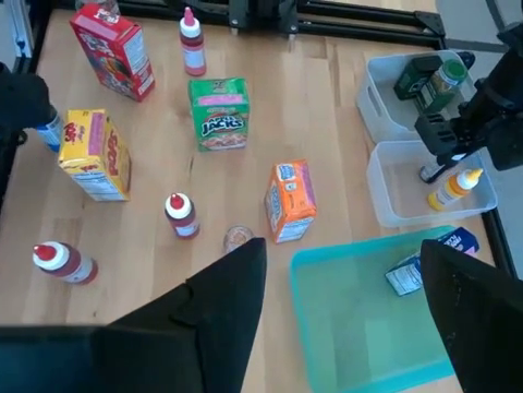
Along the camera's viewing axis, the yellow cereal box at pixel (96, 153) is 38.6 centimeters out.
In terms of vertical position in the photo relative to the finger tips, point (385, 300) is further down.
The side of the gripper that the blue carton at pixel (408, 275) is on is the right.
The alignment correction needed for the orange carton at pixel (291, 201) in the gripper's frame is 3.8 centimeters to the left and 9.6 centimeters down.
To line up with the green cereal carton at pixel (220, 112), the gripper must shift left.
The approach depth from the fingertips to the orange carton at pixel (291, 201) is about 28.6 centimeters.
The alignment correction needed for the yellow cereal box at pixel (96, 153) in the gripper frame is 25.0 centimeters to the left and 3.8 centimeters down.
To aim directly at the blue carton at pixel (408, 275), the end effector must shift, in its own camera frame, down.
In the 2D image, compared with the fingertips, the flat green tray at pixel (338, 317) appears lower.
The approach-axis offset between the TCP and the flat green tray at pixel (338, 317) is 30.6 centimeters.
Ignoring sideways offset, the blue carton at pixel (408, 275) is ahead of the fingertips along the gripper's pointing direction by 30.0 centimeters.
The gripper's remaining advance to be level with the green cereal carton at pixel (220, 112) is 37.4 centimeters.
